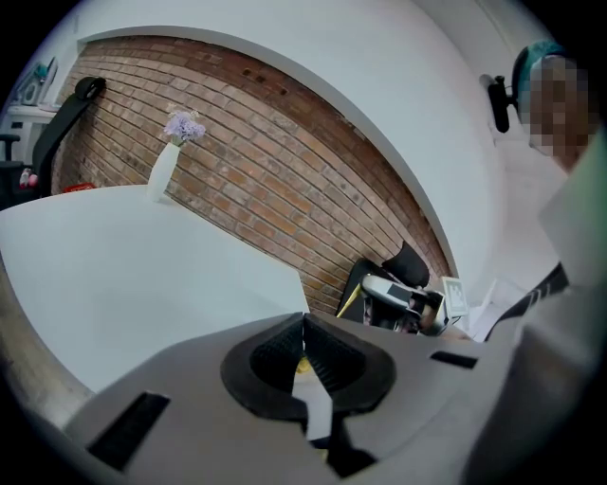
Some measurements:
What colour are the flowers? The flowers are pale purple.
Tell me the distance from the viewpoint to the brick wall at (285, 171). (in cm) 55.4 cm
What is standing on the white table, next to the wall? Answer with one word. Vase
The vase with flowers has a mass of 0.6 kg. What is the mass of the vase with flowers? 0.6 kg
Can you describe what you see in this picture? A fisheye view over a dark gripper shows a white table with a vase of flowers against a brick wall, black chairs, and a person with a blurred face at the right.
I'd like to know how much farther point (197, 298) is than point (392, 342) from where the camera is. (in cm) 19.1 cm
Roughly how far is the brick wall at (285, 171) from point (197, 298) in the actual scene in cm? 53.3 cm
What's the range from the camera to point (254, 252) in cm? 60.2 cm
